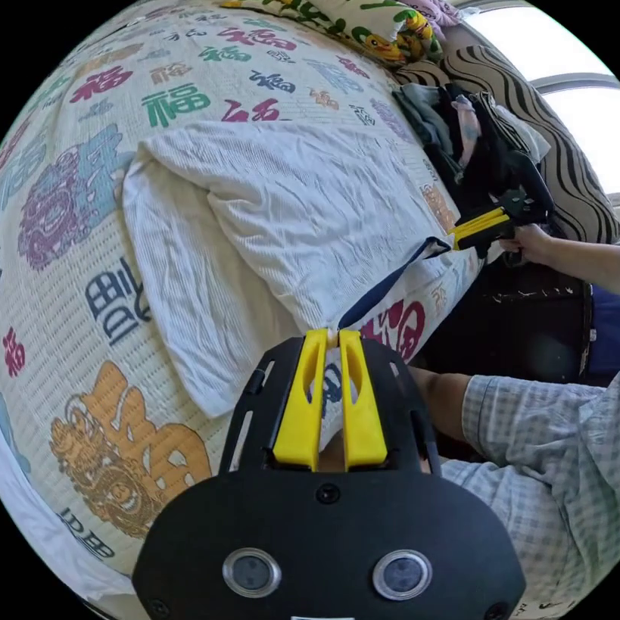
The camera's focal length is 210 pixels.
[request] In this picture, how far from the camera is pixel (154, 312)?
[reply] Maybe 17.2 cm.
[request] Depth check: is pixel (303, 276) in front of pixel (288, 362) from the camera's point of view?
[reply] Nope.
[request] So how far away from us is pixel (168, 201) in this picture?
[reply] Estimated at 18.5 cm.
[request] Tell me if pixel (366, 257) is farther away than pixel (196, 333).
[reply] Yep.
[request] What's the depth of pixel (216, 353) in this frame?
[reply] Roughly 19.6 cm.
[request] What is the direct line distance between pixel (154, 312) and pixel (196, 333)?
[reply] I'd say 4.6 cm.
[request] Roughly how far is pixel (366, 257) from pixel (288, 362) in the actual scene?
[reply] Best guess: 23.8 cm.
